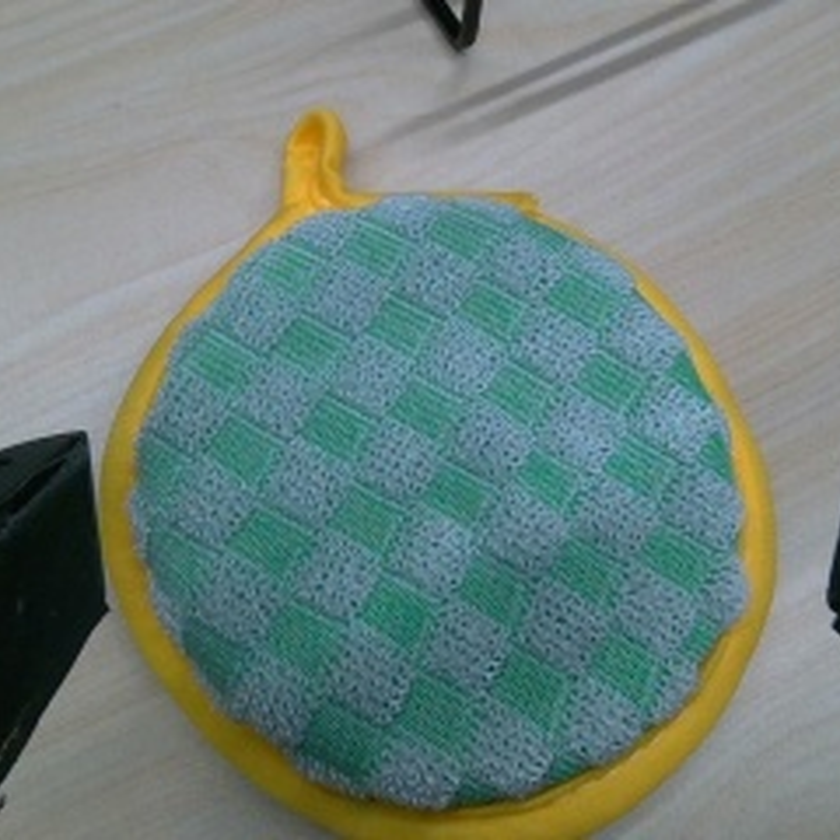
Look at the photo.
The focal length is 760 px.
- Jaw opening for the green-and-white checked knitted cloth in centimeters? A rough figure will do.
- Approximately 10 cm
